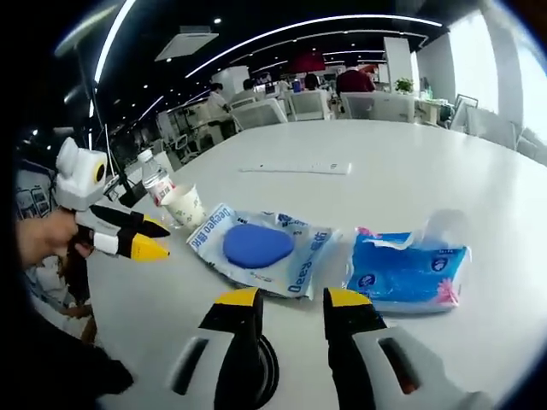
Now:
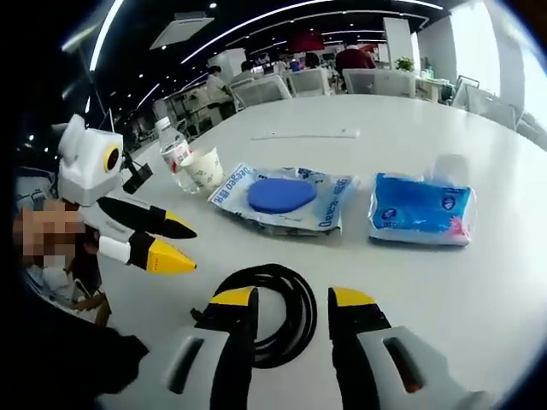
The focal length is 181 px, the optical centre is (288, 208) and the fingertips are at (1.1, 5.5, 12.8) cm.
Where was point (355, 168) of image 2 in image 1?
[340, 215]
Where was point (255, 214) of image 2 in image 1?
[228, 268]
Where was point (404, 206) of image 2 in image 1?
[386, 270]
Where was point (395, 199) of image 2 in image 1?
[375, 263]
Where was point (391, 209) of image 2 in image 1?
[369, 275]
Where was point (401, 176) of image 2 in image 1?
[382, 240]
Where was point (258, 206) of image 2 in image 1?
[232, 258]
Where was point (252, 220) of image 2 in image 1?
[223, 275]
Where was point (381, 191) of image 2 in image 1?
[359, 256]
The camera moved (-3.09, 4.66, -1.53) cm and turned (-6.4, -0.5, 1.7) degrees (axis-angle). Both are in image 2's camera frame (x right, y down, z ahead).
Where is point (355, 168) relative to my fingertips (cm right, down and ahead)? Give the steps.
Match in image 1: (340, 215)
Lens distortion: too large to triangulate
Estimated depth: about 29.9 cm
Right of the camera: about 11.7 cm
Down from the camera: about -7.1 cm
From the fingertips = (right, down, depth) - fingertips = (11.7, -7.1, 29.9) - (1.1, 5.5, 12.8) = (10.6, -12.6, 17.1) cm
Between the fingers? no
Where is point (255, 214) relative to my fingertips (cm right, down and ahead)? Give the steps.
Match in image 1: (228, 268)
Lens distortion: too large to triangulate
Estimated depth: about 24.3 cm
Right of the camera = (x - centre x) * depth / focal length = (255 - 288) * 24.3 / 181 = -4.4 cm
Down from the camera = (y - centre y) * depth / focal length = (214 - 208) * 24.3 / 181 = 0.8 cm
From the fingertips = (right, down, depth) - fingertips = (-4.4, 0.8, 24.3) - (1.1, 5.5, 12.8) = (-5.5, -4.7, 11.5) cm
Between the fingers? no
